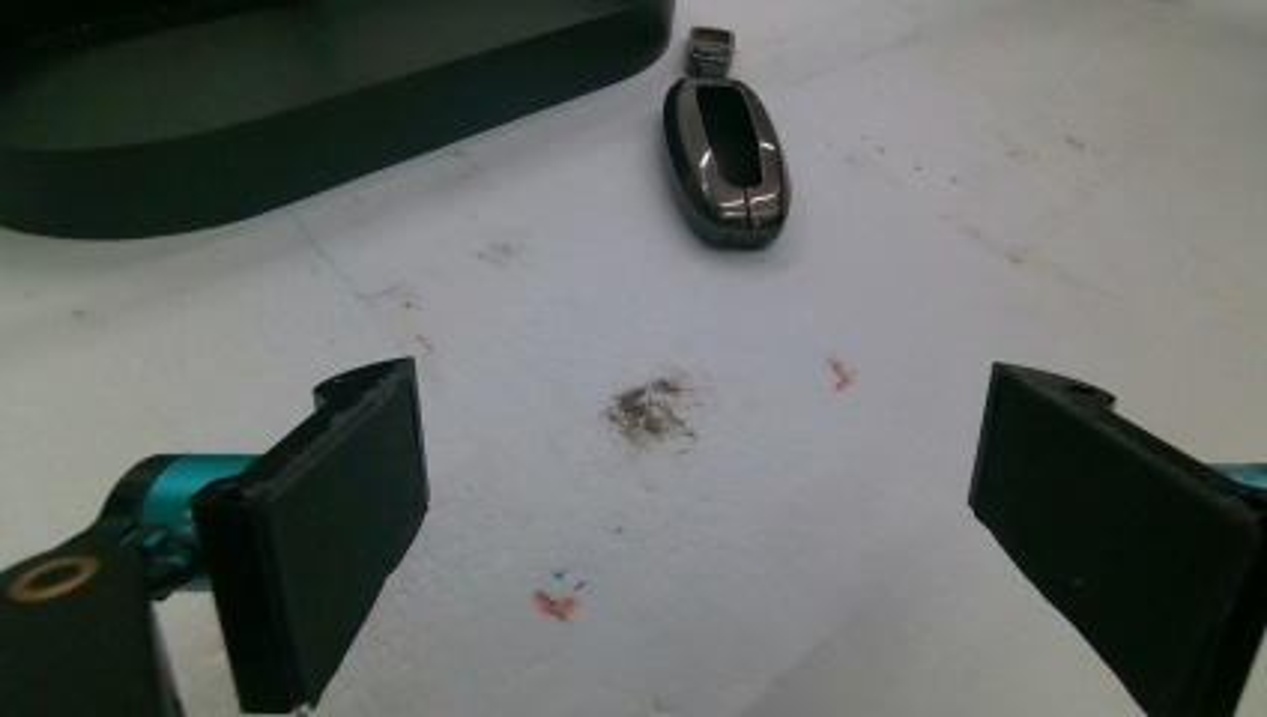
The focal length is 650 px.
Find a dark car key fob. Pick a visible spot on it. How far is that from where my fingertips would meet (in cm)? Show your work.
Where the fingertips would meet: pixel (689, 401), depth ~ 11.4 cm
Dark car key fob: pixel (733, 189), depth ~ 20.9 cm
Forward = object depth - fingertip depth = 20.9 - 11.4 = 9.5 cm
Right of the fingertips ~ 2.3 cm
Down from the fingertips ~ -6.2 cm
Distance = sqrt(forward**2 + right**2 + down**2) = sqrt(9.5**2 + 2.3**2 + (-6.2)**2) = 11.6 cm
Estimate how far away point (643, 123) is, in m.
0.26
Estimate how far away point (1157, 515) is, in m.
0.07
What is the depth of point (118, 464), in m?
0.15
